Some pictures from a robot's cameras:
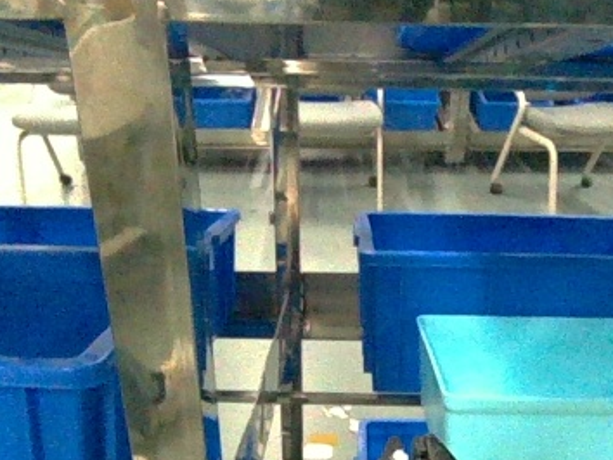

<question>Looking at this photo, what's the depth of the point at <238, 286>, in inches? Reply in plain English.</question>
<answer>Relative to the camera, the point at <238, 286> sits at a depth of 45.0 in.</answer>
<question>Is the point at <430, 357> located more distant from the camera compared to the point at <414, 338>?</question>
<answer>no</answer>
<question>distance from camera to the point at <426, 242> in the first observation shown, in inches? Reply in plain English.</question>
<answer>Seen from the camera, the point at <426, 242> in the first observation shown lies at a depth of 43.8 in.</answer>
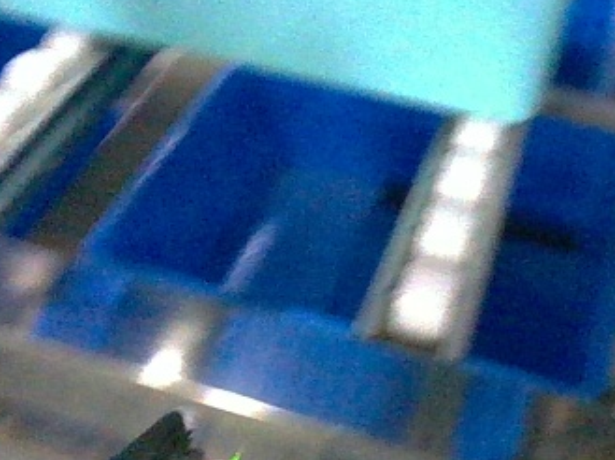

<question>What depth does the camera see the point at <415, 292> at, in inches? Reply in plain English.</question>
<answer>From where the picture was taken, the point at <415, 292> is about 12.9 in away.</answer>
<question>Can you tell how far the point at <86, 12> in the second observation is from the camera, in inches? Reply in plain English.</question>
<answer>Seen from the camera, the point at <86, 12> in the second observation lies at a depth of 17.6 in.</answer>
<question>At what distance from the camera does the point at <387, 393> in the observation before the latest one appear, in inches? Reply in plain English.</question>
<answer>The camera is separated from the point at <387, 393> in the observation before the latest one by 32.2 in.</answer>
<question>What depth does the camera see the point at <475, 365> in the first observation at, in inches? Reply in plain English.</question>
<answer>The z-distance from the camera to the point at <475, 365> in the first observation is 30.8 in.</answer>
